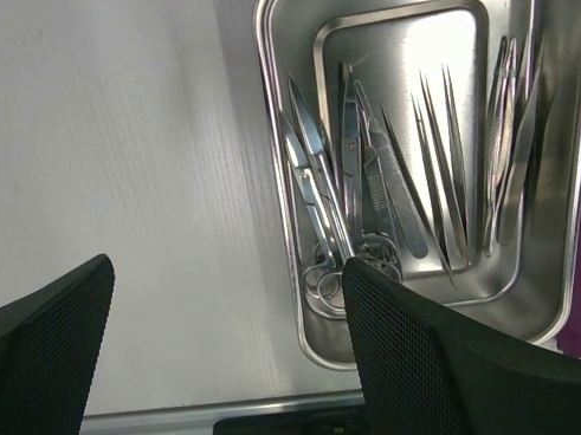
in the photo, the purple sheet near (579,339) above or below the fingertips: Below
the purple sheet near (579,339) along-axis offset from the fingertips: 6cm
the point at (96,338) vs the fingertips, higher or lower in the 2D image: Lower
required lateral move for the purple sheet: Right
